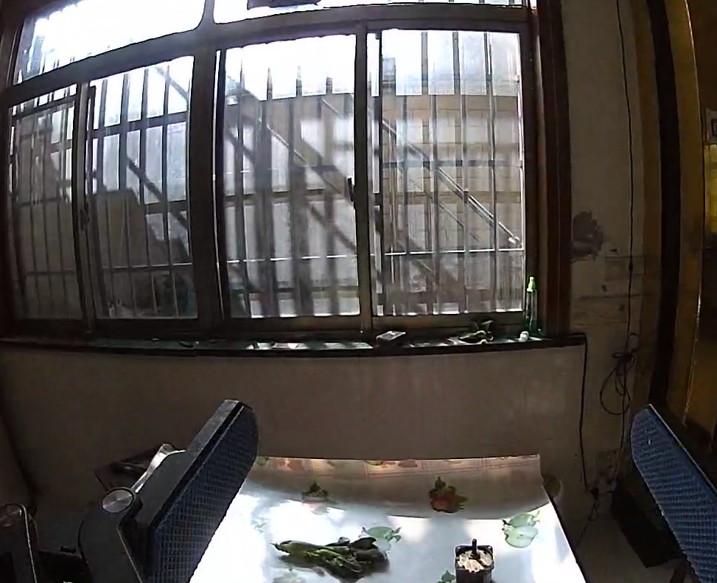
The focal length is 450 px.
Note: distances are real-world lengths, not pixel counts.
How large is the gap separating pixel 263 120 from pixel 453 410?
1248 millimetres

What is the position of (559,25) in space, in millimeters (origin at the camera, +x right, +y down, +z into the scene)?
(660, -931, 1257)

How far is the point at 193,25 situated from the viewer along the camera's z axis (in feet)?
4.94

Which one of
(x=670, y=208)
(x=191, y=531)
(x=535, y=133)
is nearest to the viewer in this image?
(x=191, y=531)

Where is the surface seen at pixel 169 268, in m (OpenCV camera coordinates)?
(-0.771, -0.084, 1.725)

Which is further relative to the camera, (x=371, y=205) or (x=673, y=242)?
(x=371, y=205)

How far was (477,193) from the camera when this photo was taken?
153.0 centimetres

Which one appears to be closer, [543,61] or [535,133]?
[543,61]

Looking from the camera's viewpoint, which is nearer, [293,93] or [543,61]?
[543,61]

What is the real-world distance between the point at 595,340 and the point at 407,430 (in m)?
0.74

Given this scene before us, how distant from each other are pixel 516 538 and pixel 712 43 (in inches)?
56.27

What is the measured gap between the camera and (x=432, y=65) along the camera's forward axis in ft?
4.77

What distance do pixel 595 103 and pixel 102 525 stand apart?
1642mm

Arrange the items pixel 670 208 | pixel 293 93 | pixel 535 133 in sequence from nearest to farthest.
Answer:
pixel 670 208 → pixel 535 133 → pixel 293 93

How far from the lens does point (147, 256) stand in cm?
172.9

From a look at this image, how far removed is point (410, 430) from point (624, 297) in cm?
90.1

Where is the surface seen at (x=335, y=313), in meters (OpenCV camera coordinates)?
(-0.085, 0.082, 1.675)

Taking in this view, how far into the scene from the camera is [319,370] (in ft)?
5.05

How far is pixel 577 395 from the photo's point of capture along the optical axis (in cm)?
148.1

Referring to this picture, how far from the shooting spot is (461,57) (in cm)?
143.7

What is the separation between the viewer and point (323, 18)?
143.6 cm

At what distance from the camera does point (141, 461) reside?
1.46m

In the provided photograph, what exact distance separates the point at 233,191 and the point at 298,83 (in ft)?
1.52
